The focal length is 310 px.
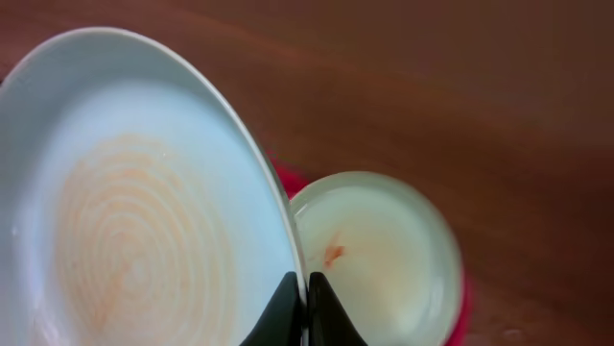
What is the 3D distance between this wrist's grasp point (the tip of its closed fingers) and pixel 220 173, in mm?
47

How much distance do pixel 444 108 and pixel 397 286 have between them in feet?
0.870

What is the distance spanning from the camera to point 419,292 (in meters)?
0.302

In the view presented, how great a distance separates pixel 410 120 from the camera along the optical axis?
42.0 cm

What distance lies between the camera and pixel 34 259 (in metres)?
0.149

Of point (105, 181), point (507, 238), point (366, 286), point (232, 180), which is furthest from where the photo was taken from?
point (507, 238)

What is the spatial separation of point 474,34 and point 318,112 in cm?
26.6

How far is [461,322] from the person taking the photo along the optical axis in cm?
31.1

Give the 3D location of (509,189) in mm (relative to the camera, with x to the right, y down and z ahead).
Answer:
(262, 23, 393)

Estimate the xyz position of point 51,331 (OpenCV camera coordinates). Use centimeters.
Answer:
(-11.9, 7.5, 14.6)

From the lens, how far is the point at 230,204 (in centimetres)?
10.7

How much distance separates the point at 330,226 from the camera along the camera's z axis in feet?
1.046

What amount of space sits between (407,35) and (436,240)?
0.305 meters

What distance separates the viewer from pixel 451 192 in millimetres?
379

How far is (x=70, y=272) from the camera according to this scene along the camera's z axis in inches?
5.51

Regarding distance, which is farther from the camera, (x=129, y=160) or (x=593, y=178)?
(x=593, y=178)

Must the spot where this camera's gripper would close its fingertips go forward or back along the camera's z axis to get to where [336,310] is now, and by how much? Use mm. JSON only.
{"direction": "back", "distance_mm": 26}

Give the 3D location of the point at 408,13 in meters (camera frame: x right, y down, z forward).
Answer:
(0.154, -0.233, 0.457)

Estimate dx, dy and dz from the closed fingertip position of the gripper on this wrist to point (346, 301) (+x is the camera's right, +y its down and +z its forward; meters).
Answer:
(0.041, 0.089, 0.202)

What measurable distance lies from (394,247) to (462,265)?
0.087m

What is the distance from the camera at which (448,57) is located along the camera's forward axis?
17.64 inches

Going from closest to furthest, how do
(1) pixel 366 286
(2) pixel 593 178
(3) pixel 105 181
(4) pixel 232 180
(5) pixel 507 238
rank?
(4) pixel 232 180 < (3) pixel 105 181 < (1) pixel 366 286 < (5) pixel 507 238 < (2) pixel 593 178

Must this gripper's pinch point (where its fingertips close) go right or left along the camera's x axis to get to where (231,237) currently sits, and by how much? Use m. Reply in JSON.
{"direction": "left", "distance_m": 0.025}

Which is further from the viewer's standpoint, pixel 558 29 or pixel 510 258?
pixel 558 29

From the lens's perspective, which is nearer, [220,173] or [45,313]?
[220,173]

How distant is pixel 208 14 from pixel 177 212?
0.417m

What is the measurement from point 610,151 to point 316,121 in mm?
431
